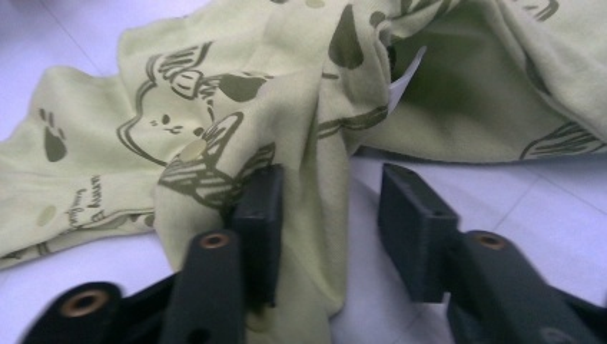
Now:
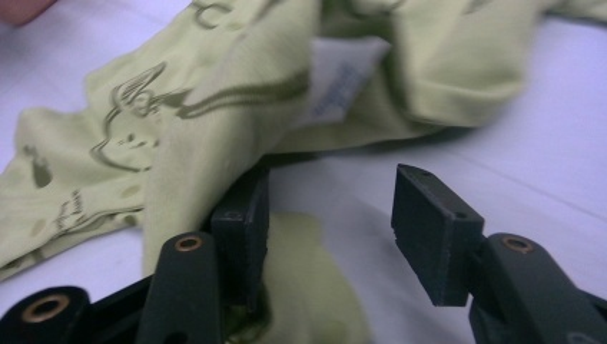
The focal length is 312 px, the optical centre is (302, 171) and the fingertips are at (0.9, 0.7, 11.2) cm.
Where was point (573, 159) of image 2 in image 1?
out of view
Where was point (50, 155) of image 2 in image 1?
[70, 127]
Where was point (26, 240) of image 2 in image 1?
[32, 229]
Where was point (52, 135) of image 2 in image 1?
[77, 103]
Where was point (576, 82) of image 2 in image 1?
out of view
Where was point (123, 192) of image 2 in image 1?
[152, 190]
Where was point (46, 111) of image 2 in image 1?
[75, 72]
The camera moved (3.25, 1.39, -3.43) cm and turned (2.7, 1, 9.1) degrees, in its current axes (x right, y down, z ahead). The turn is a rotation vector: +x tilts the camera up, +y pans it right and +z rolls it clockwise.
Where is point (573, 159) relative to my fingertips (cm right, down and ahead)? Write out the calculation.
Match in image 1: out of view, so can't triangulate
Depth ≈ 11.9 cm
Right of the camera = (x - centre x) * depth / focal length = (573 - 302) * 11.9 / 312 = 10.3 cm
Down from the camera = (y - centre y) * depth / focal length = (159 - 171) * 11.9 / 312 = -0.5 cm
Offset = (right, down, depth) - fingertips = (10.3, -0.5, 11.9) - (0.9, 0.7, 11.2) = (9.4, -1.2, 0.7) cm
Is that point where the fingertips would close? no
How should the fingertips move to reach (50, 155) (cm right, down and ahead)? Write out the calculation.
Match in image 1: (70, 127)
Lens distortion: small
With the camera's turn undone = (70, 127) rotated by (-2.7, -1, -9.1) degrees = (59, 179)
Parallax in y = 179 - 155 = 24 px
Pixels from centre = 179 - 171 = 8 px
Depth = (focal length * move down - pixels from centre * move ahead) / parallax = (312 * 1.39 - 8 * (-3.43)) / 24 = (433.68 - (-27.44)) / 24 = 461.12 / 24 = 19.2 cm
Right of the camera ≈ -15.7 cm
Down from the camera ≈ -1.0 cm
Offset = (right, down, depth) - fingertips = (-15.7, -1.0, 19.2) - (0.9, 0.7, 11.2) = (-16.6, -1.7, 8.0) cm
Is that point where the fingertips would close? no
